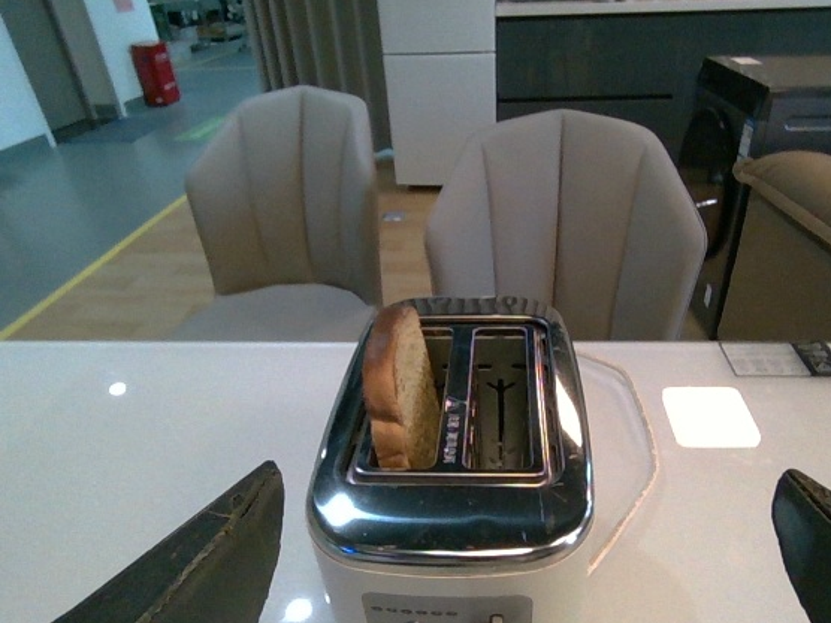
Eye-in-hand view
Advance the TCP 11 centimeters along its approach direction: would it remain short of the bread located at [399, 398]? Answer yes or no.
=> yes
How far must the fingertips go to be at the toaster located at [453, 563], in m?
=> Distance is 0.187 meters.
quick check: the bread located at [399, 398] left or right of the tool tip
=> Pretty sure it's left.
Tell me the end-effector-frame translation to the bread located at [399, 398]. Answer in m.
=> In the end effector's own frame, reaching the bread located at [399, 398] takes a move of 0.052 meters to the left, 0.116 meters down and 0.196 meters forward.
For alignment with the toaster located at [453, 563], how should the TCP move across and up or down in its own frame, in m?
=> It's 0.020 meters to the left and 0.149 meters down in the gripper's frame.
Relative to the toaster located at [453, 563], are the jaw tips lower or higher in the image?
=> In the image, the jaw tips appear higher than the toaster located at [453, 563].
